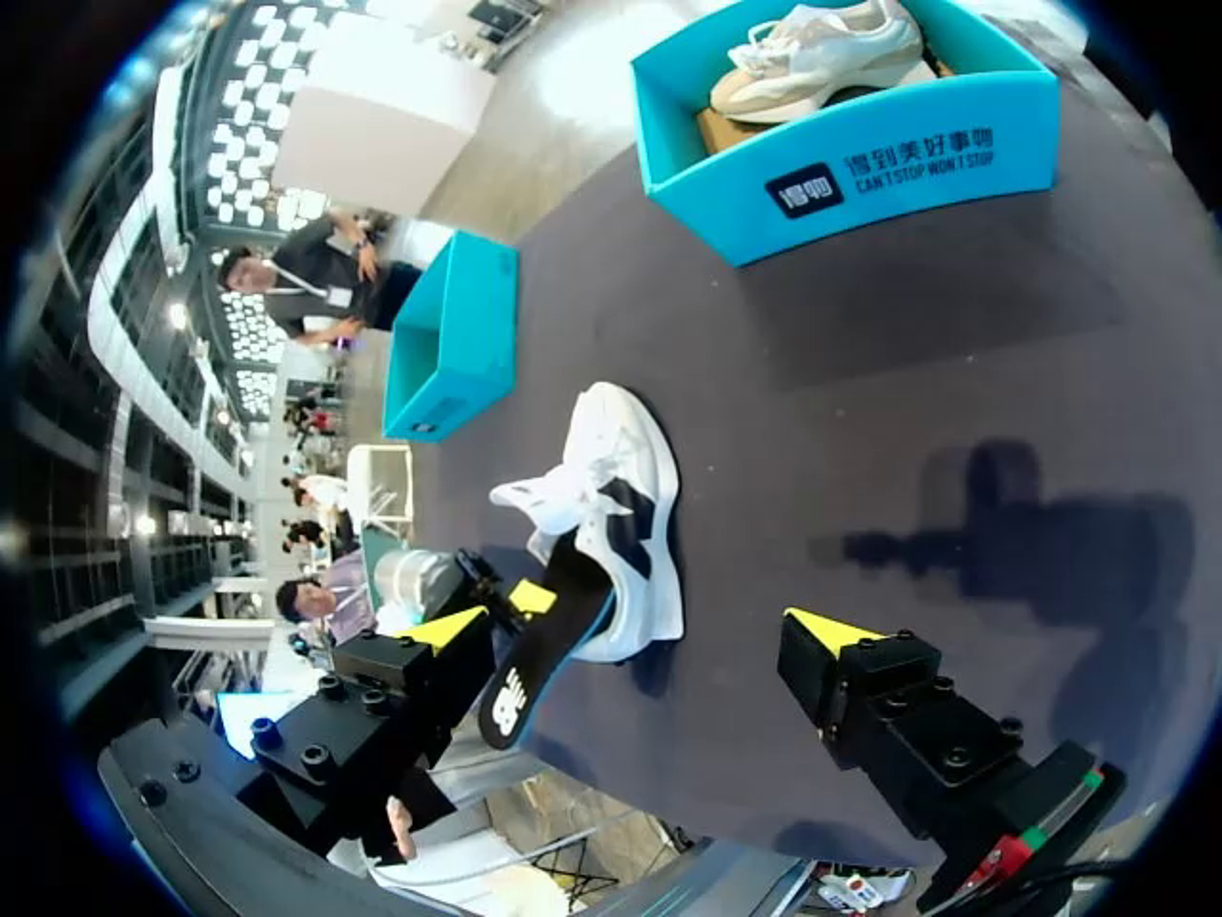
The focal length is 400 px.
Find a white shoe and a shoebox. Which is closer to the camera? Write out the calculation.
White shoe: at (613, 488), depth ~ 37.9 cm
Shoebox: at (455, 323), depth ~ 55.4 cm
Compare the depths: 37.9 < 55.4
Closer: white shoe
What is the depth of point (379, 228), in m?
4.957
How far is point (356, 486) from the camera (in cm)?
199.2
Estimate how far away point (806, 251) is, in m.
0.317
